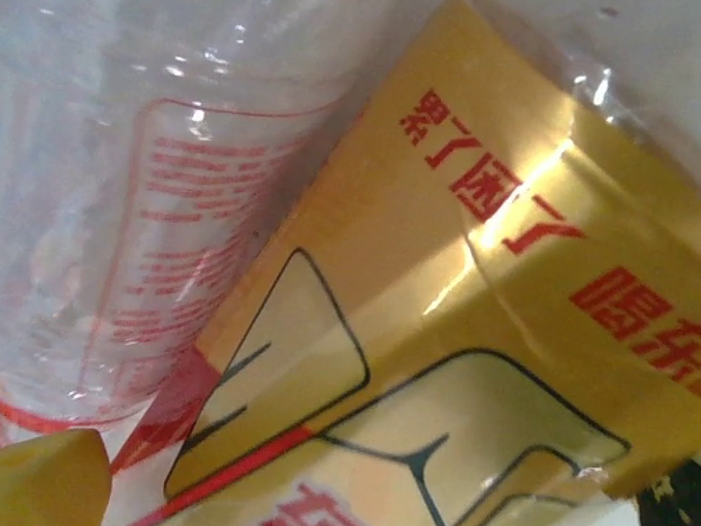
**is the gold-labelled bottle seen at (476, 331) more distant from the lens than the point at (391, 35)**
no

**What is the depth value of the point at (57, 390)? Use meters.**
0.110 m

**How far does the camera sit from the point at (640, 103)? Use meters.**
0.096 m

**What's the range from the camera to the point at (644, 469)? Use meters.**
0.072 m

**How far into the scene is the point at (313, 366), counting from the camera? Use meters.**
0.078 m

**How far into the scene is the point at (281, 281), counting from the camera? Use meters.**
0.083 m

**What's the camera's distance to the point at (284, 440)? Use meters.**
0.081 m

